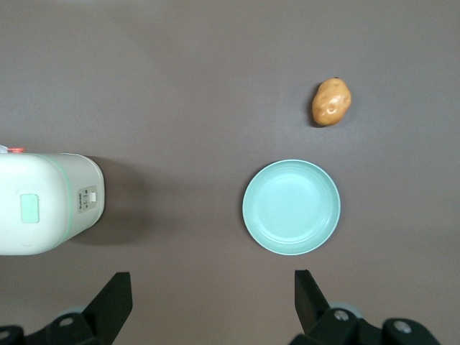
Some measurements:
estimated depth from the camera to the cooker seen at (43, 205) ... 41.5 cm
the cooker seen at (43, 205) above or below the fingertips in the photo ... above
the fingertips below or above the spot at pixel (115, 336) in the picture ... above
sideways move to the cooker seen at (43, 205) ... left: 27.9 cm
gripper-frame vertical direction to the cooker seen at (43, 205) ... down
